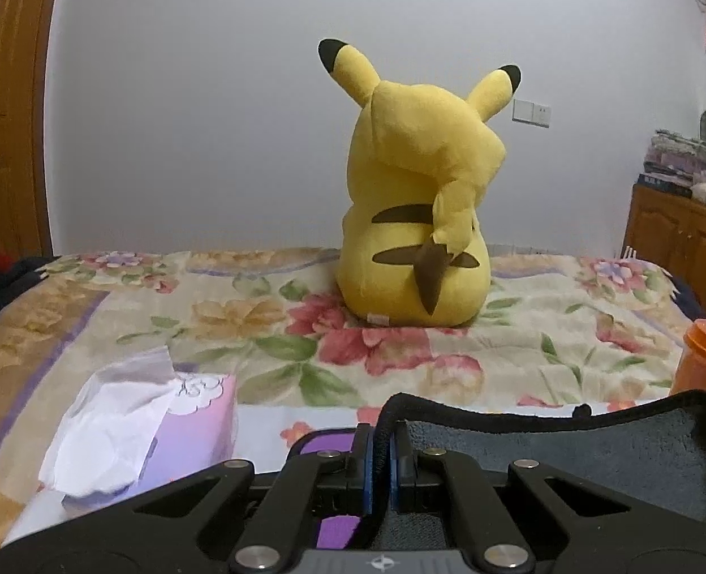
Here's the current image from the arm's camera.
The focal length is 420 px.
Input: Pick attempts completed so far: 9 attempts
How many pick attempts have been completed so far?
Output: So far, 9 attempts have been completed.
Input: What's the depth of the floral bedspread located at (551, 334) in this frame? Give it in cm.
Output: ~61cm
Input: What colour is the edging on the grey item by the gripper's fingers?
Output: Black
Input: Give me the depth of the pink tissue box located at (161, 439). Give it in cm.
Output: ~24cm
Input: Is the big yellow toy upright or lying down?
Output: Upright
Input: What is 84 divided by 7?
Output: 12
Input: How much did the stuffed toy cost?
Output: Can't tell from the photo
